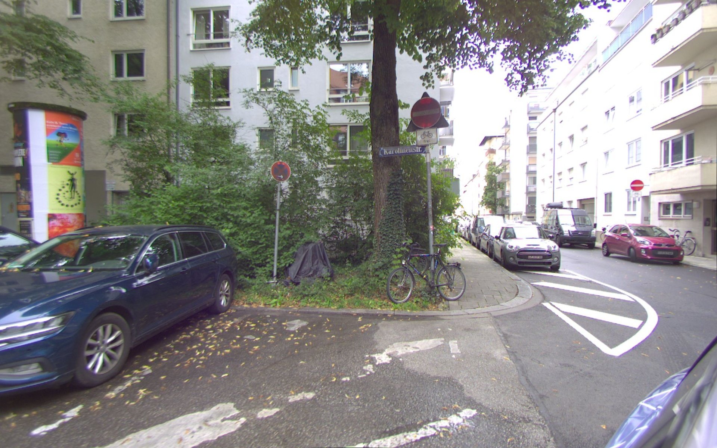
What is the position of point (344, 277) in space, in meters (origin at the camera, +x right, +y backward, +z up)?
(-0.18, -7.76, -1.16)

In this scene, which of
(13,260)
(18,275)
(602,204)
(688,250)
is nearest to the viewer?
(18,275)

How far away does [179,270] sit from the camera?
4793 millimetres

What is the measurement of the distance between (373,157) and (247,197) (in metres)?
2.96

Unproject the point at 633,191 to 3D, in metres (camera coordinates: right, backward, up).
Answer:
(17.06, -22.57, 1.65)

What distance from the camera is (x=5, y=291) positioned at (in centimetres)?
312

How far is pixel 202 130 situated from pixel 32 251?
6.80 meters

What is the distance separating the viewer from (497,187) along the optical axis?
77.3m

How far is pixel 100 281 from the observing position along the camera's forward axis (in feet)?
11.8

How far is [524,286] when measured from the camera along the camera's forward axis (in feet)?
26.7

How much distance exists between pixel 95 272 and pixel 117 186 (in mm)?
16281

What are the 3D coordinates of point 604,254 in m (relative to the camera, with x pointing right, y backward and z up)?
(11.38, -16.85, -1.51)

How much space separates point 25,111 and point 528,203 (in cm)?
5458

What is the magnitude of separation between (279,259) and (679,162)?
19.9m

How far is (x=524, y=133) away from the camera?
5331 centimetres

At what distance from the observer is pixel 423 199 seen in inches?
482

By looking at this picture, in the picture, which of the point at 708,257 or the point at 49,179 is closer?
the point at 49,179

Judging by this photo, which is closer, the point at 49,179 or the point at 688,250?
the point at 49,179

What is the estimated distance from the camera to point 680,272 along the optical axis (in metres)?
11.0

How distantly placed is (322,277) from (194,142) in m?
6.13

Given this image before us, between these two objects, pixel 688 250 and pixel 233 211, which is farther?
pixel 688 250

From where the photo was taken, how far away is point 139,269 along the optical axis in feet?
13.7

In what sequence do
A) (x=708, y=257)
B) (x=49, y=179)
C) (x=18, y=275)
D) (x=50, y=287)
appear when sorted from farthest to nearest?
(x=708, y=257)
(x=49, y=179)
(x=18, y=275)
(x=50, y=287)
